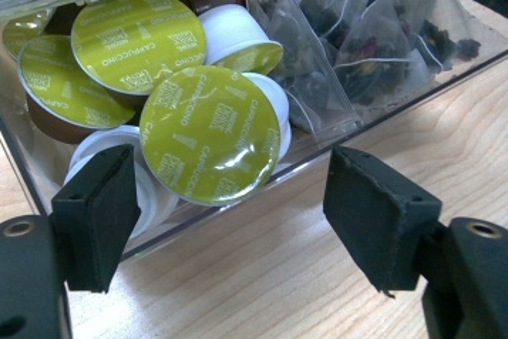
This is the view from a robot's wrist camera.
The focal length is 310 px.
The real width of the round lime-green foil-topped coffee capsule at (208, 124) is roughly 5.2 centimeters.
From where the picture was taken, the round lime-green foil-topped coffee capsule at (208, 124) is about 11.2 centimeters away.
